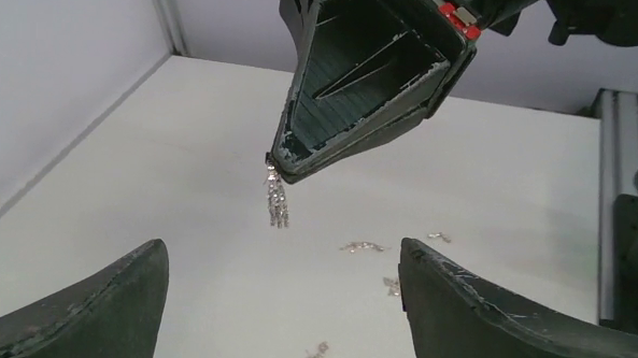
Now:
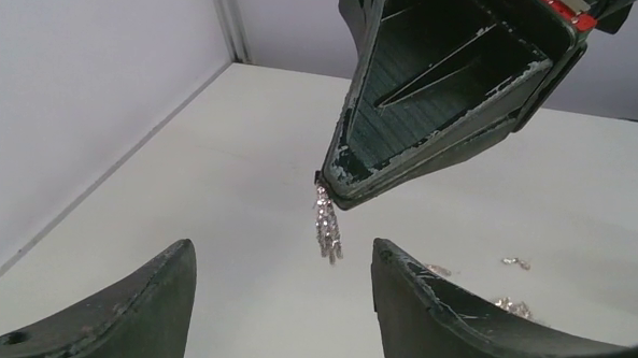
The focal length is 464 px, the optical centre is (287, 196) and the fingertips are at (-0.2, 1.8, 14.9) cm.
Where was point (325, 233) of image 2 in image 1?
[275, 203]
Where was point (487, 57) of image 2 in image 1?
[402, 58]
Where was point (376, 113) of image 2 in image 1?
[313, 104]
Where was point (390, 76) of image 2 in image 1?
[324, 73]
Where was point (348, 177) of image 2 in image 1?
[292, 157]
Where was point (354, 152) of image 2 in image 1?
[297, 136]
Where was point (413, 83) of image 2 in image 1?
[344, 79]
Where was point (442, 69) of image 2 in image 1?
[366, 67]
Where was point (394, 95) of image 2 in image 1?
[328, 88]
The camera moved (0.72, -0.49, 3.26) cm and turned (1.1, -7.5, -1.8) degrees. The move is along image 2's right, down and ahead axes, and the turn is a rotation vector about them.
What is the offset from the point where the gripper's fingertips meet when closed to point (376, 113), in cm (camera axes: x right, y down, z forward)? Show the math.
Match in image 1: (313, 104)
Lens distortion: small
Corrected for the turn = (313, 104) rotated by (-1.1, 7.5, 1.8) degrees = (377, 114)
Disparity in x = 377 - 376 = 1 px, too small to triangulate
Depth ~ 15.2 cm
Right of the camera = (x - centre x) * depth / focal length = (376 - 287) * 15.2 / 464 = 2.9 cm
Down from the camera = (y - centre y) * depth / focal length = (113 - 196) * 15.2 / 464 = -2.7 cm
From the fingertips = (right, down, depth) - fingertips = (2.9, -2.7, 15.2) - (-0.2, 1.8, 14.9) = (3.1, -4.5, 0.3) cm
If I closed now, would that point be between the fingertips? no
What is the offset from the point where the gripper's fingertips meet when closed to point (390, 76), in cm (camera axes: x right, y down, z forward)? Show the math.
Match in image 1: (324, 73)
Lens distortion: small
Corrected for the turn = (324, 73) rotated by (-1.1, 7.5, 1.8) degrees = (390, 82)
Disparity in y = 82 - 76 = 6 px, too small to triangulate
Depth ~ 15.8 cm
Right of the camera = (x - centre x) * depth / focal length = (390 - 287) * 15.8 / 464 = 3.5 cm
Down from the camera = (y - centre y) * depth / focal length = (76 - 196) * 15.8 / 464 = -4.1 cm
From the fingertips = (right, down, depth) - fingertips = (3.5, -4.1, 15.8) - (-0.2, 1.8, 14.9) = (3.7, -5.9, 0.9) cm
If I closed now, would that point be between the fingertips? no
